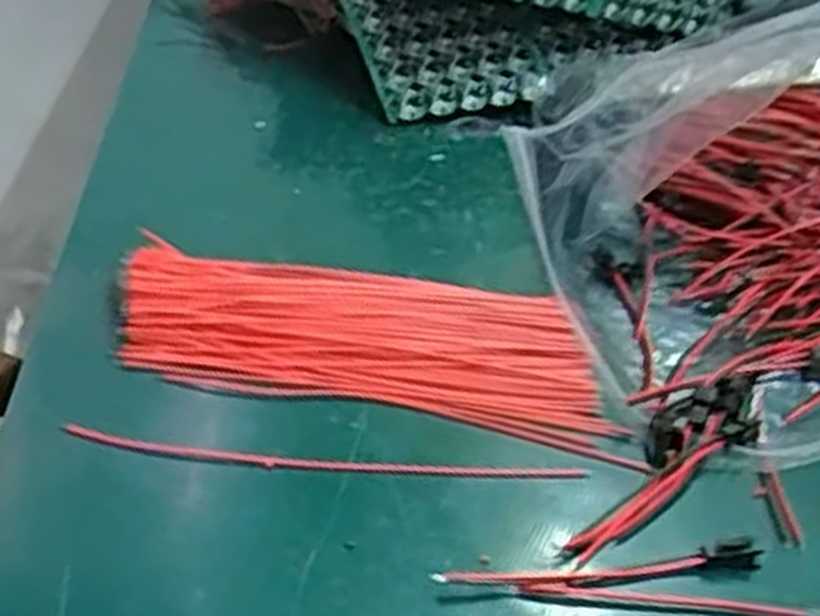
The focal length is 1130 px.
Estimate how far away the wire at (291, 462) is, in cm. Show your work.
Edges: (64, 429), (587, 476)
Actual size ≈ 17.4 cm
Apparent size = √((587 - 64)² + (476 - 429)²) = 525 px
Distance = focal length · actual size / apparent size = 1130 · 17.4 / 525 = 37.5 cm
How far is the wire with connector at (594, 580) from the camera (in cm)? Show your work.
Edges: (446, 584), (761, 550)
Actual size ≈ 9.5 cm
Apparent size = √((761 - 446)² + (584 - 550)²) = 317 px
Distance = focal length · actual size / apparent size = 1130 · 9.5 / 317 = 33.9 cm
